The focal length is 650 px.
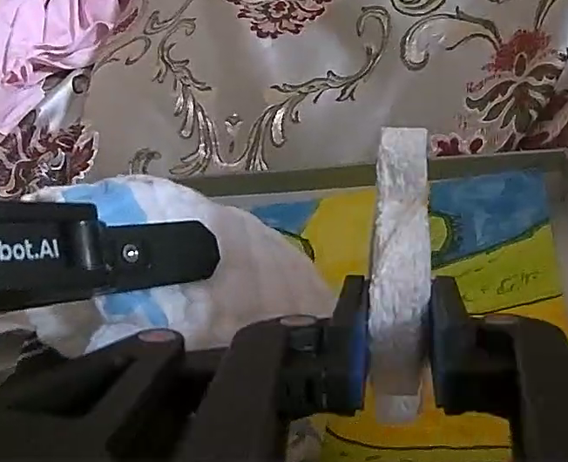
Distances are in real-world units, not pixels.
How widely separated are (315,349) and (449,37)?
0.348m

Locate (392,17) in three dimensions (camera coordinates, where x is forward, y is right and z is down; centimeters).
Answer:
(42.5, 7.3, -14.7)

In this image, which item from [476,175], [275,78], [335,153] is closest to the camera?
[476,175]

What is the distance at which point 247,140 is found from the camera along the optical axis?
43.0 centimetres

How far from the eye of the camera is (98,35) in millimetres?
651

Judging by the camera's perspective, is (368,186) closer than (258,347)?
No

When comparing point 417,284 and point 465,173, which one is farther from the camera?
point 465,173

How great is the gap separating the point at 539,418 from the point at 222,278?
5.79 inches

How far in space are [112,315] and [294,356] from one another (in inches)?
4.25

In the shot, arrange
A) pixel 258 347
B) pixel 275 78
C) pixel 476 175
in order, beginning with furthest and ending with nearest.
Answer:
pixel 275 78, pixel 476 175, pixel 258 347

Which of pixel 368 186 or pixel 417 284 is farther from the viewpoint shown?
pixel 368 186

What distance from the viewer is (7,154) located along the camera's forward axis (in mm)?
504

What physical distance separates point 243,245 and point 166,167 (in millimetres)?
246

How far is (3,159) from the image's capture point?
50.2 cm

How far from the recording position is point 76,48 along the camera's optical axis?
2.148 ft

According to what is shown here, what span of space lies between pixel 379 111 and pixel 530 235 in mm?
133

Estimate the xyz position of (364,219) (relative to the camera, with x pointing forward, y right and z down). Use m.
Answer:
(0.367, 0.046, -0.007)

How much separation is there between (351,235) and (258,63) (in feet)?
0.535

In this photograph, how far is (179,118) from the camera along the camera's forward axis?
46.3cm

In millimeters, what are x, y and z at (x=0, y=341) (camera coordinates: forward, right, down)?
(281, -134, 54)

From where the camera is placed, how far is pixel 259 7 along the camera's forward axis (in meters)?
0.496

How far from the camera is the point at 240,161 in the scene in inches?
16.74

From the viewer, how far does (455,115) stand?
0.370m
